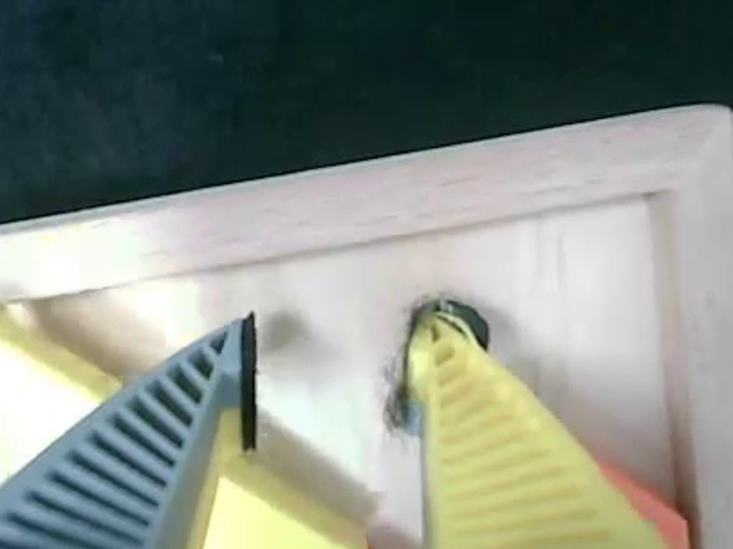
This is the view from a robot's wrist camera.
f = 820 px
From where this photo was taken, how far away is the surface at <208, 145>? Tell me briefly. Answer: Estimated at 111 millimetres.
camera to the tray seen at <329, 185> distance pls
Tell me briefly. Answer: The tray seen at <329, 185> sits about 111 millimetres away.
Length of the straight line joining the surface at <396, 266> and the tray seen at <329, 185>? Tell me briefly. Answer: That's roughly 15 millimetres.
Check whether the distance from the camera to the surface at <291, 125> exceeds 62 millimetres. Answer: Yes.
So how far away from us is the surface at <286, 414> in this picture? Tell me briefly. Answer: About 122 millimetres from the camera.
